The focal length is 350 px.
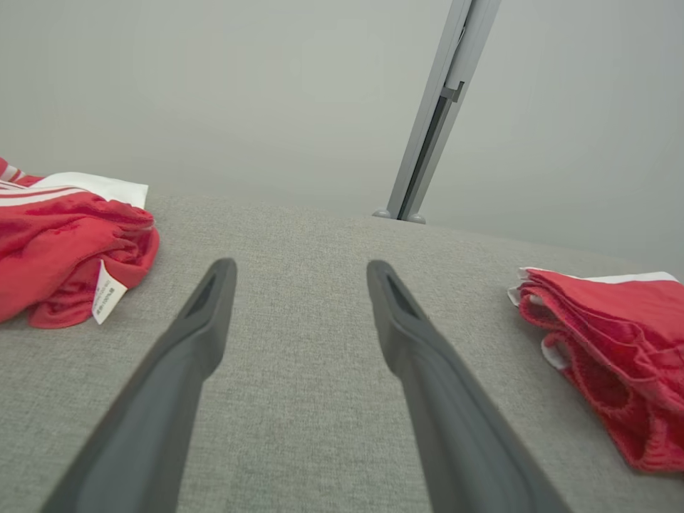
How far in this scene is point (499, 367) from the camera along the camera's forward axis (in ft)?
0.796

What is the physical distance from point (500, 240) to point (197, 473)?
40.4 centimetres

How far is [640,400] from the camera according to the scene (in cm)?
20.2

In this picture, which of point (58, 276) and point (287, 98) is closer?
point (58, 276)

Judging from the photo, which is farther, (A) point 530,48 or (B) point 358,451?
(A) point 530,48

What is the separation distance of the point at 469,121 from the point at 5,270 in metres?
0.677

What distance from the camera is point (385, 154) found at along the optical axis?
660 millimetres

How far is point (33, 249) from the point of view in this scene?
181mm

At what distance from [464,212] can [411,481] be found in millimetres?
651

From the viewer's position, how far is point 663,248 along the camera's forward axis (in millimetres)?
826

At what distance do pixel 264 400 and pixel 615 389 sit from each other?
0.681 feet

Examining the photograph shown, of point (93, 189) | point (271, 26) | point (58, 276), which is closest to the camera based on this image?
point (58, 276)

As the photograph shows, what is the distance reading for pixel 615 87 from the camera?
0.622 metres

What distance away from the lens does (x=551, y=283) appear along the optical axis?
257 millimetres

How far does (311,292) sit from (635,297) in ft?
0.773

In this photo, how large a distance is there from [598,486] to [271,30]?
0.638 metres

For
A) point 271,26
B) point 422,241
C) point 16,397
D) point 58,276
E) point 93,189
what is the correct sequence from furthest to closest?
point 271,26 → point 422,241 → point 93,189 → point 58,276 → point 16,397

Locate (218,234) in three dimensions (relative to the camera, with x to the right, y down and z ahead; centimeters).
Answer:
(-11.1, -1.9, 30.5)

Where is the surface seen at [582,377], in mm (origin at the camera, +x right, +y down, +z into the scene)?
(150, 76, 228)

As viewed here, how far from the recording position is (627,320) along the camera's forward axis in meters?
0.222

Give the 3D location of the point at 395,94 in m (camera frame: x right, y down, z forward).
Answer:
(0.093, -0.280, 0.602)

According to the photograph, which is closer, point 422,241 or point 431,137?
point 422,241

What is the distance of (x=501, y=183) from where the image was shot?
2.347 ft
